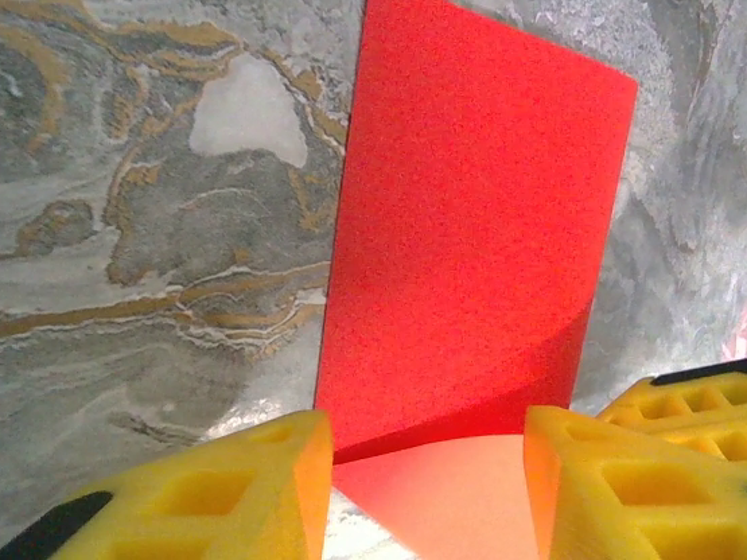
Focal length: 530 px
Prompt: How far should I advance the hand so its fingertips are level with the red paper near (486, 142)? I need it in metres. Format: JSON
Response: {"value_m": 0.060}

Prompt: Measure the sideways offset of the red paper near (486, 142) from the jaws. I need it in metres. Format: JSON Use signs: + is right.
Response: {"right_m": 0.015}

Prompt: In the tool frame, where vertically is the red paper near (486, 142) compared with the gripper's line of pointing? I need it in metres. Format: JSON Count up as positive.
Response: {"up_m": 0.036}

